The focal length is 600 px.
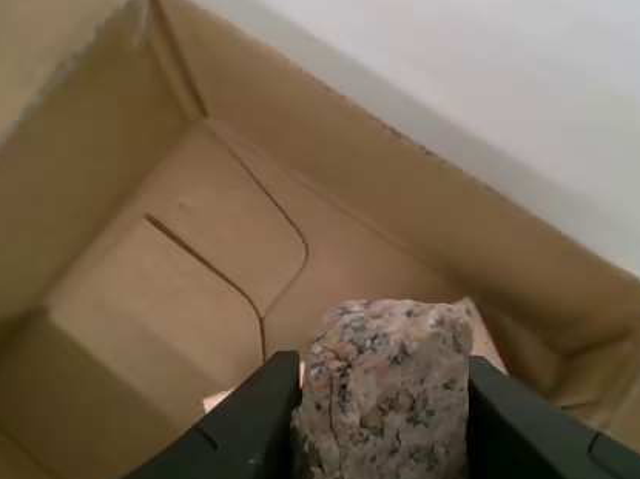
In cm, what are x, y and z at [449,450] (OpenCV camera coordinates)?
(1.8, 2.9, 8.1)

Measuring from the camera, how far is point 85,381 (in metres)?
0.295

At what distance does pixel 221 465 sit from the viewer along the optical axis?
64 mm

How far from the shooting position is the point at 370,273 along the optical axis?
30.9 centimetres

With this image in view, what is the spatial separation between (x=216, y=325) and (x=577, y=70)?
24.7cm

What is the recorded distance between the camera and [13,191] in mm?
246

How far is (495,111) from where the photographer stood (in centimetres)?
33.9

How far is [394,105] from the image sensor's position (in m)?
0.345

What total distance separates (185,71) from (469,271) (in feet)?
0.556

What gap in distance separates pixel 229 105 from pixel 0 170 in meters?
0.116

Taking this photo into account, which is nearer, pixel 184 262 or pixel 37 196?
pixel 37 196

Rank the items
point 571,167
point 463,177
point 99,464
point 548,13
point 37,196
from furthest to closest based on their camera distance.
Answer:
point 548,13 > point 571,167 > point 99,464 > point 37,196 > point 463,177

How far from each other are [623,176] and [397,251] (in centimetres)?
13.0

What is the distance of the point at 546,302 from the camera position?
25.4 centimetres

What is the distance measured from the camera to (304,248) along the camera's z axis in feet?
1.028

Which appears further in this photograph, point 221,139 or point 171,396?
point 221,139

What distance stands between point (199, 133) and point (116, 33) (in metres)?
0.096

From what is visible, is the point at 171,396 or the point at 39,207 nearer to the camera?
the point at 39,207

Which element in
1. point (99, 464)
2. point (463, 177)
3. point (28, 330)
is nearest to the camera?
point (463, 177)

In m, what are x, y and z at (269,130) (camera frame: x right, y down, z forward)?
(-0.025, -0.054, 0.303)

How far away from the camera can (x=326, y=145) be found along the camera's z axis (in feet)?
0.888

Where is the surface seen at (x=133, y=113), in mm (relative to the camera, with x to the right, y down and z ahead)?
(-88, -59, 286)
